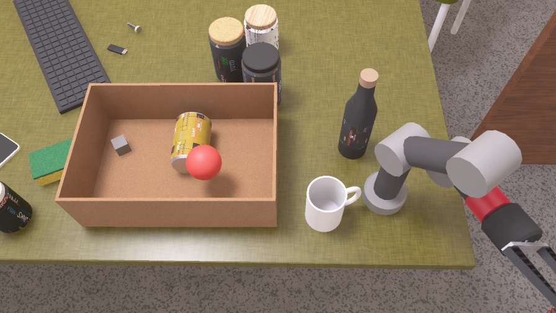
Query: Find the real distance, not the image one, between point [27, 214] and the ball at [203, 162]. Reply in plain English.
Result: The distance is about 37 cm.
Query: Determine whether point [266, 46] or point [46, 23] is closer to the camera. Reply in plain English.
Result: Point [266, 46], it seems.
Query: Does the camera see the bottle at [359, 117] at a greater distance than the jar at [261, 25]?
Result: no
